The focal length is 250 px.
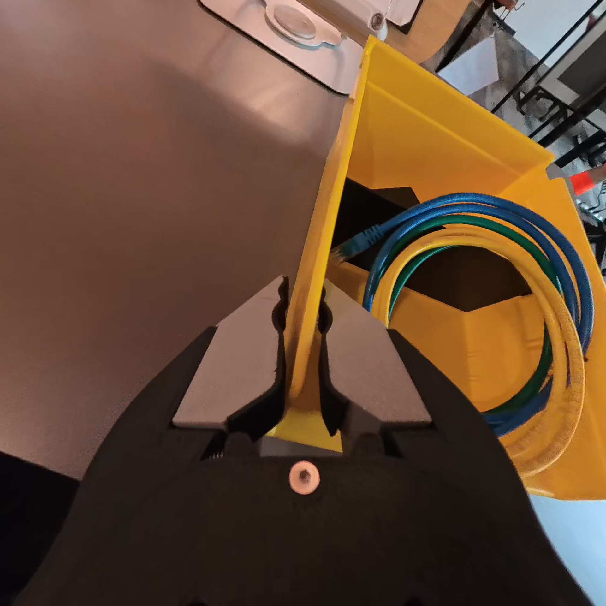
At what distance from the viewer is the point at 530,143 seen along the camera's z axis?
0.24 m

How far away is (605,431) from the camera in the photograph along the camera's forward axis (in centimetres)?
15.6

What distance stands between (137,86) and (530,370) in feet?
1.38

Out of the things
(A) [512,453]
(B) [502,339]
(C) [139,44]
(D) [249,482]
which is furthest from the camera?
(C) [139,44]

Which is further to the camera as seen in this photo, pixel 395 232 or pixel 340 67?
pixel 340 67

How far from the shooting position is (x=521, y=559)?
0.04 meters

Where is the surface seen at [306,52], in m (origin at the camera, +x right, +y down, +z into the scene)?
(0.005, -0.348, 0.353)

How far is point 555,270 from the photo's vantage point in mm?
179

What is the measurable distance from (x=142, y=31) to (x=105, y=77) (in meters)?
0.09

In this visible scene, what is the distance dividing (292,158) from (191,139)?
9.9 centimetres

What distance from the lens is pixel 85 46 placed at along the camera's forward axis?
22.9 cm

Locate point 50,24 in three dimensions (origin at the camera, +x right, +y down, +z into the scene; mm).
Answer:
(-223, -246, 225)

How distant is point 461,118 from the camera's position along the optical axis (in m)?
0.23

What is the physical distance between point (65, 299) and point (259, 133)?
231 mm

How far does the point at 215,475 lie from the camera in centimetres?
5.0

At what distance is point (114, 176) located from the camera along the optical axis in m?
0.20

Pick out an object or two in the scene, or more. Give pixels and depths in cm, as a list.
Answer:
- blue plug (357, 242): 16.6 cm
- sign stand (295, 29): 34.8 cm
- yellow bin (426, 131): 24.7 cm

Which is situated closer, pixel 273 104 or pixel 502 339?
pixel 502 339
